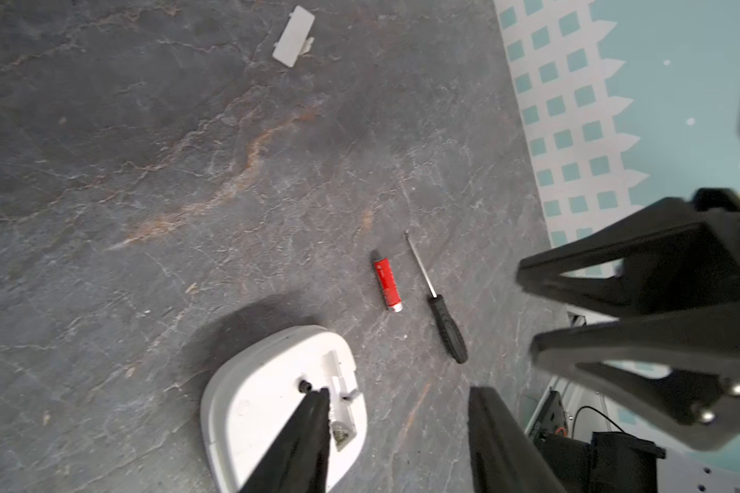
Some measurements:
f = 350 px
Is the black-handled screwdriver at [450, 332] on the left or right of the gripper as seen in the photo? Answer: Right
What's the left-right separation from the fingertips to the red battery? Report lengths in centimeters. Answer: Left: 0.8 centimeters
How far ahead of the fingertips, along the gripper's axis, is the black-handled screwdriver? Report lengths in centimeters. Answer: Approx. 21.0 centimeters
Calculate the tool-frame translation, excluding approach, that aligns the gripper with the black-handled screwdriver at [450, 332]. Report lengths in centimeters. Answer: Right: 5.9 centimeters, then down: 17.9 centimeters
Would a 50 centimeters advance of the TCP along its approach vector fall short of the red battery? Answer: No
